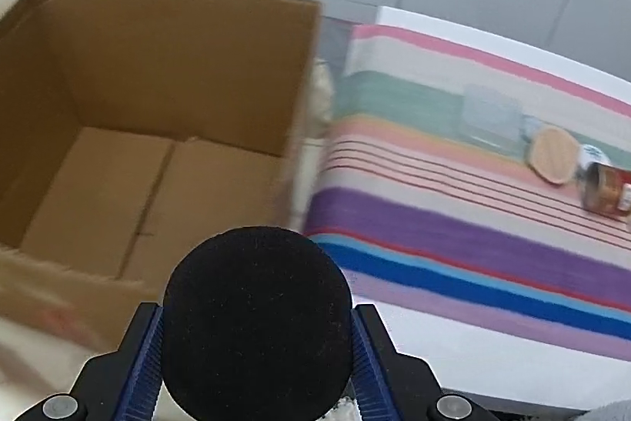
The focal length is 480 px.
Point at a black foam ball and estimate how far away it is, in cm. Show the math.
Location: (257, 329)
Edges: (162, 332), (352, 332)
Apparent span = 352 - 162 = 190 px
Real span ~ 4.6 cm
Distance = focal length * real span / apparent span = 480 * 4.6 / 190 = 11.6 cm
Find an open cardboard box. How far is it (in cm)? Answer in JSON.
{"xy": [111, 140], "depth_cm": 56.9}
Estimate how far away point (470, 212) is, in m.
0.46
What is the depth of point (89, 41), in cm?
46.0
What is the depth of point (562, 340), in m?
0.38
